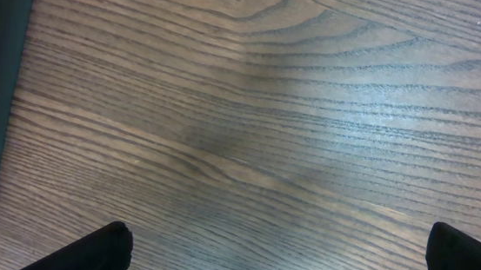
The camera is 20.1 centimetres above the table.
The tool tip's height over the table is 10.9 centimetres.
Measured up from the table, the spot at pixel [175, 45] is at 0.0 centimetres.
